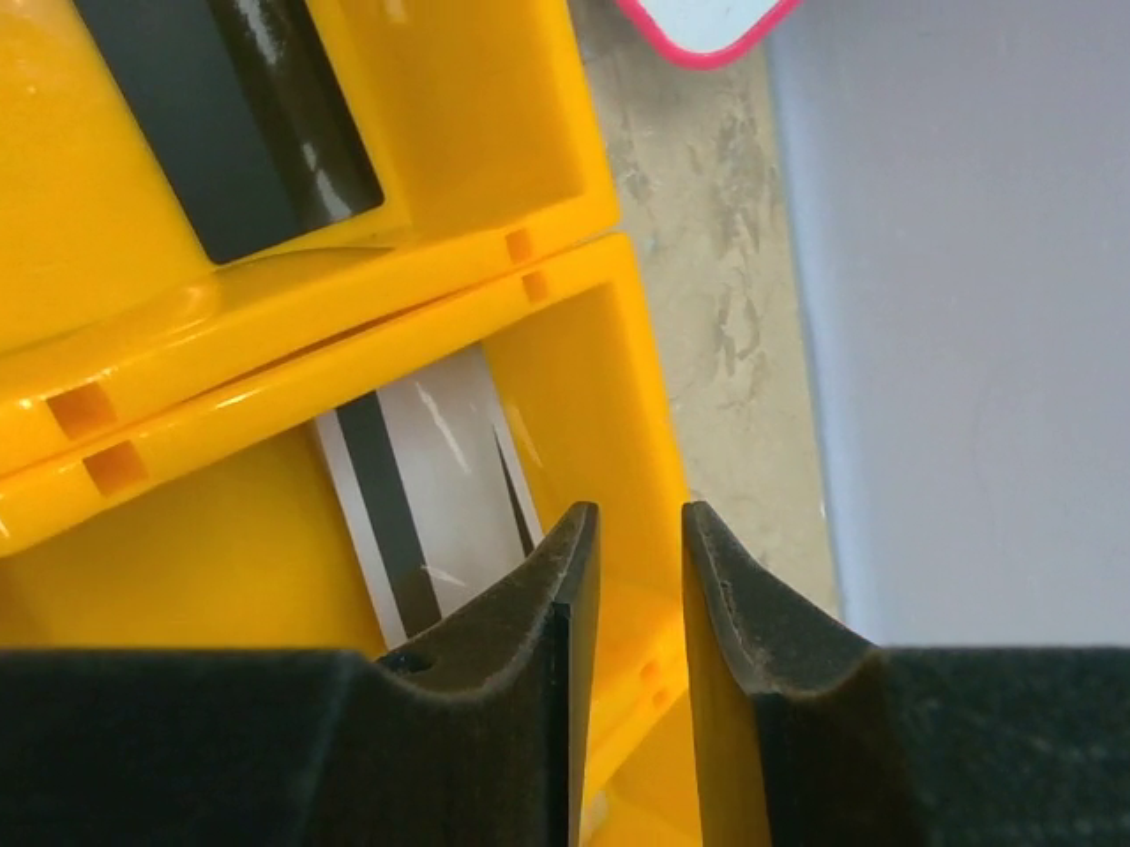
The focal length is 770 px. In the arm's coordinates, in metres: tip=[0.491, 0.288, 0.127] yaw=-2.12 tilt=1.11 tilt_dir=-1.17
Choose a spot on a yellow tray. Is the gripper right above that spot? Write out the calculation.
Yellow tray: pixel (69, 322)
Going straight down, the gripper lands at: (371, 472)
Error right in the picture ≈ -0.066 m
Error up in the picture ≈ 0.038 m
Picture right, in the arm's axes = (cos(yaw), sin(yaw)) = (cos(-2.12), sin(-2.12)) = (-0.522, -0.853)
Picture up, in the arm's axes = (-sin(yaw), cos(yaw)) = (0.853, -0.522)
Move = error right * picture right + error up * picture up = -0.066 * (-0.522, -0.853) + 0.038 * (0.853, -0.522) = (0.067, 0.036) m
New position = tip + move = (0.491, 0.288) + (0.067, 0.036) = (0.558, 0.324) m
Length of the move = sqrt(0.067^2 + 0.036^2) = 0.076 m
Lined up (within 0.02 m)? 0.076 >= 0.02, so no
